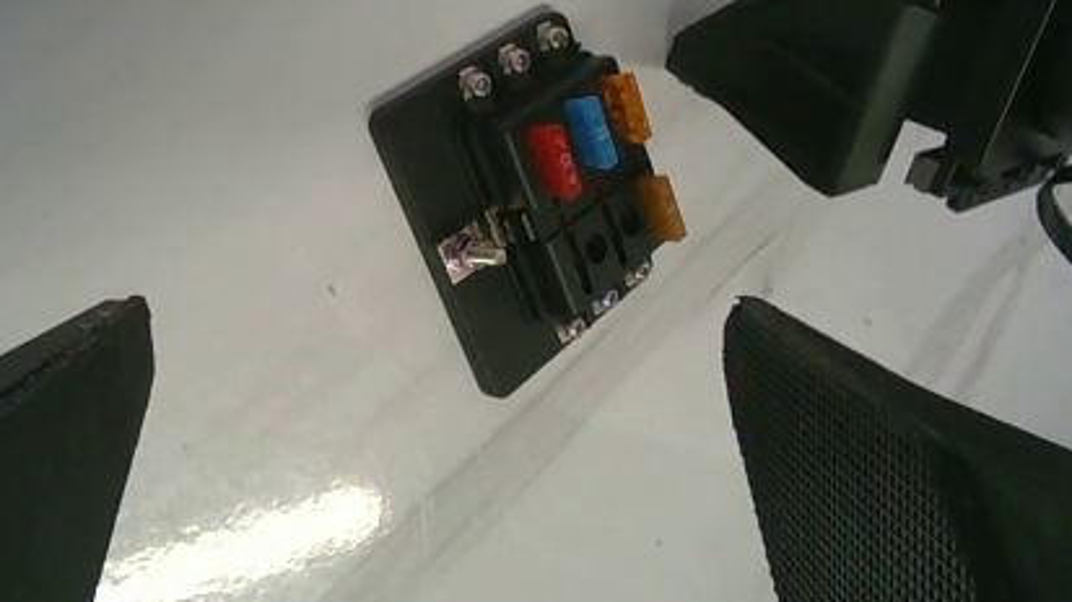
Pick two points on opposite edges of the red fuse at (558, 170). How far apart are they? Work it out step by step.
True span ≈ 2.0 cm
Endpoints: (543, 125), (568, 199)
Span in the image = √((568 − 543)² + (199 − 125)²) = 78 px
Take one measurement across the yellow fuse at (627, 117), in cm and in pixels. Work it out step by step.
True span ≈ 1.9 cm
Endpoints: (616, 76), (635, 143)
Span in the image = √((635 − 616)² + (143 − 76)²) = 70 px
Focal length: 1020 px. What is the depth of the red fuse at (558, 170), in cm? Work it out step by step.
Depth = focal length × true span / span in the image = 1020 × 2.0 / 78 = 26.2 cm
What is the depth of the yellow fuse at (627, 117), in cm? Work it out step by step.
Depth = focal length × true span / span in the image = 1020 × 1.9 / 70 = 27.7 cm
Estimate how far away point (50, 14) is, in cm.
20.4
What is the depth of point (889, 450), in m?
0.096
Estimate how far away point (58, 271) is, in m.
0.207
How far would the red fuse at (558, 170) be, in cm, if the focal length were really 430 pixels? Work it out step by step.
Depth = focal length × true span / span in the image = 430 × 2.0 / 78 = 11.0 cm
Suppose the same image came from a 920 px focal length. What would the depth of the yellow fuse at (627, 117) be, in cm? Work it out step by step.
Depth = focal length × true span / span in the image = 920 × 1.9 / 70 = 25.0 cm
